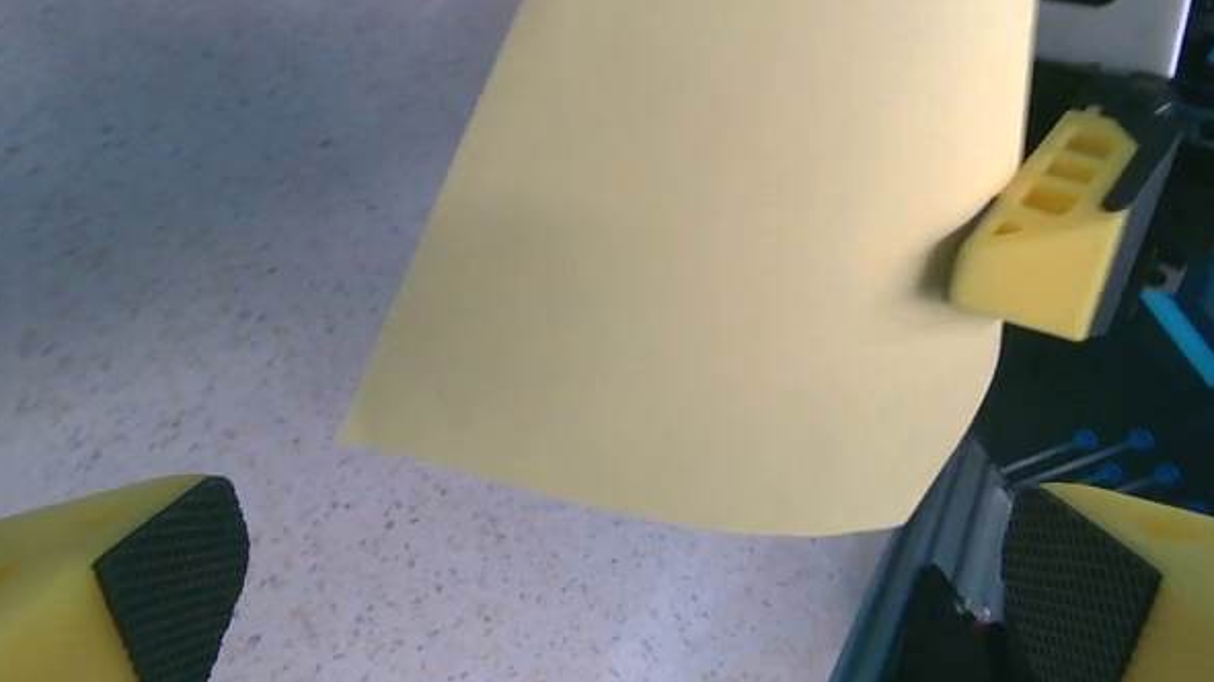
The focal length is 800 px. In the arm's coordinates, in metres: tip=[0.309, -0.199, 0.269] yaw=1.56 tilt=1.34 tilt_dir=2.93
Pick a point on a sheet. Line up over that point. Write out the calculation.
Sheet: pixel (756, 144)
Where the gripper would land: below the picture
Gap right in the picture ≈ 0.023 m
Gap up in the picture ≈ 0.077 m
Picture right, in the arm's axes = (cos(yaw), sin(yaw)) = (cos(1.56), sin(1.56)) = (0.011, 1.000)
Picture up, in the arm's axes = (-sin(yaw), cos(yaw)) = (-1.000, 0.011)
Move = gap right · picture right + gap up · picture up = 0.023 · (0.011, 1.000) + 0.077 · (-1.000, 0.011) = (-0.077, 0.024) m
Goal = tip + move = (0.309, -0.199) + (-0.077, 0.024) = (0.232, -0.175) m
Length of the move = √((-0.077)² + 0.024²) = 0.081 m
Lined up already (within 0.02 m)? 0.081 ≥ 0.02, so no
